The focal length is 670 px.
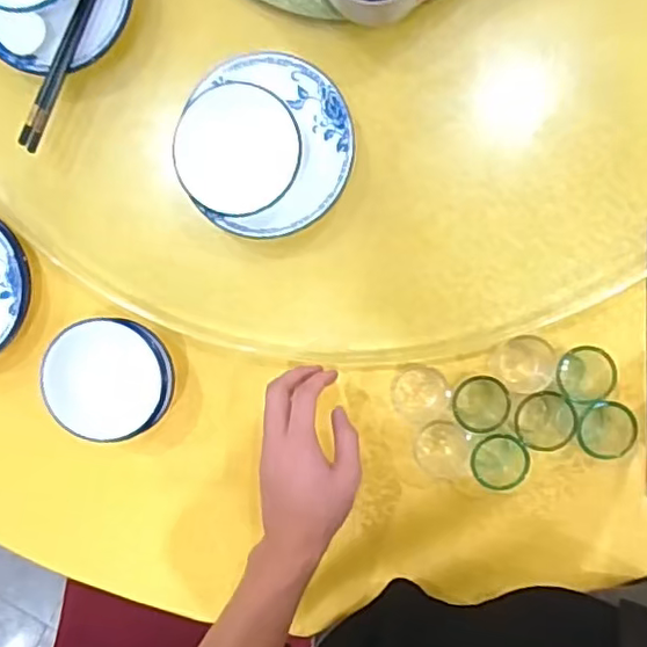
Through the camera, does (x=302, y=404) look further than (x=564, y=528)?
No

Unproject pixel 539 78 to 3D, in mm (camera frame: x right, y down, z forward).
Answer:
(199, -225, 652)

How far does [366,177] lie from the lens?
66.9 centimetres

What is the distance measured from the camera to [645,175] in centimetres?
65.6

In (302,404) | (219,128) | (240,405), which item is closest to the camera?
(302,404)

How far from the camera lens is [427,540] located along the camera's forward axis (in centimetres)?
66.8

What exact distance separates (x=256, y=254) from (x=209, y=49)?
0.218 meters

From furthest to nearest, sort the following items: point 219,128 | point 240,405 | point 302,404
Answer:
point 240,405 > point 219,128 > point 302,404

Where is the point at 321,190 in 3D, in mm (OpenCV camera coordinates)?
(-2, -121, 633)

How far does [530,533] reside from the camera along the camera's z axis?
2.175ft

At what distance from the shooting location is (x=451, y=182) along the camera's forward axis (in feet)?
2.143

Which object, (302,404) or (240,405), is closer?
(302,404)

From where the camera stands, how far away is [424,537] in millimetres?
668

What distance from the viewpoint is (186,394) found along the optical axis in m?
0.689

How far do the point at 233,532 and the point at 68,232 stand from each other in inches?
14.34

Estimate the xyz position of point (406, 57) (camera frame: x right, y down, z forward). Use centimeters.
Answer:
(7.8, -25.2, 67.0)

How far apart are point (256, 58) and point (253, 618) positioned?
0.488 meters

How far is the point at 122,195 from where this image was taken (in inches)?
27.31

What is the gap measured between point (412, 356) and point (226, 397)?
193 mm

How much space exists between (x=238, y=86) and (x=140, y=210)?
15.9 cm

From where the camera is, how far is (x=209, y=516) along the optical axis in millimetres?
711

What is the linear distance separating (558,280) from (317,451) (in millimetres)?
294
